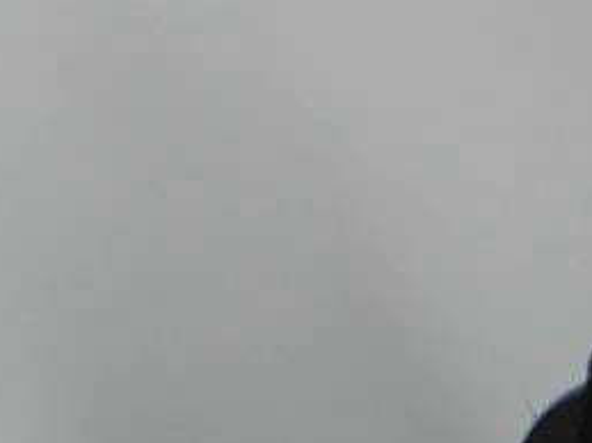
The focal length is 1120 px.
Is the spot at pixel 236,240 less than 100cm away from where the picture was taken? Yes
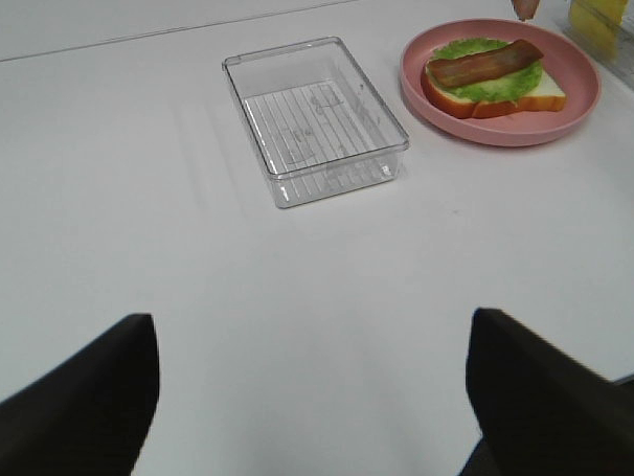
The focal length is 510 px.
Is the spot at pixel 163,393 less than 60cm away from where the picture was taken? Yes
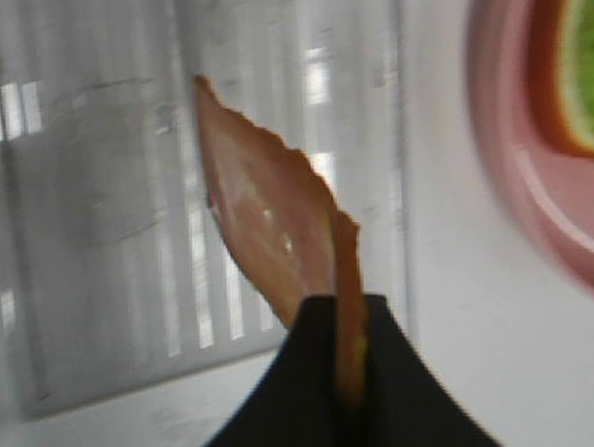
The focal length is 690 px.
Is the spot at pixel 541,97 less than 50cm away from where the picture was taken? Yes
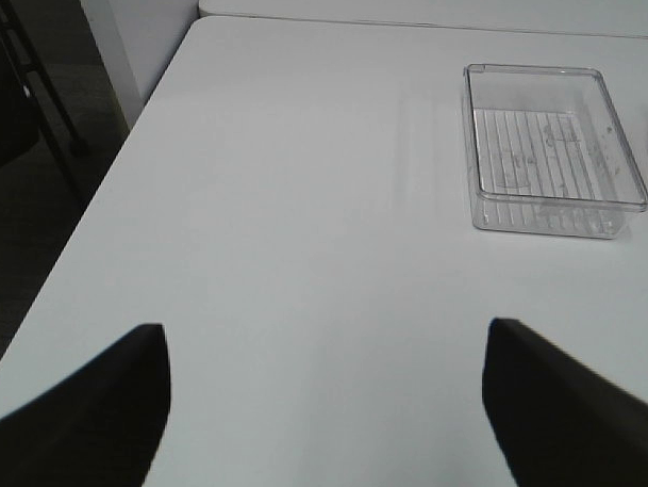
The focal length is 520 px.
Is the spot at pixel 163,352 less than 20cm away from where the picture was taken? Yes
